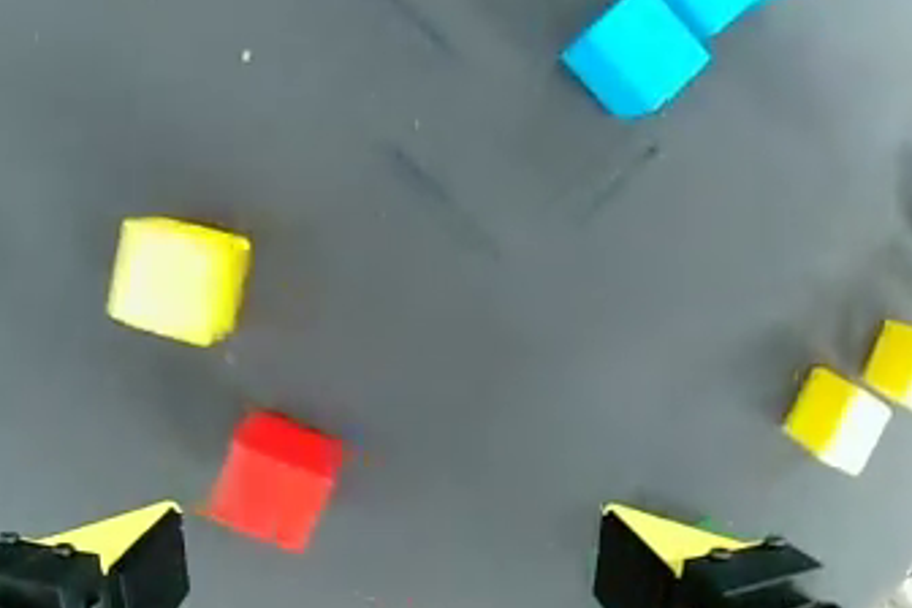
Pick the red cube near (283, 468) as your reference: is the blue cube near (639, 55) to the left or to the right in the frame?
right
I need to know whether the red cube near (283, 468) is narrow enough for fingers that open to 8 cm. Is it? (yes/no)
yes
Relative to the yellow cube near (180, 272), is the blue cube near (639, 55) on the left or the right in the image?
right
In the displayed image, does the blue cube near (639, 55) lie down or up relative to the red cube near (283, 468)?
up
For moving the yellow cube near (180, 272) to the red cube near (283, 468), state the direction in the image: up or down.
down
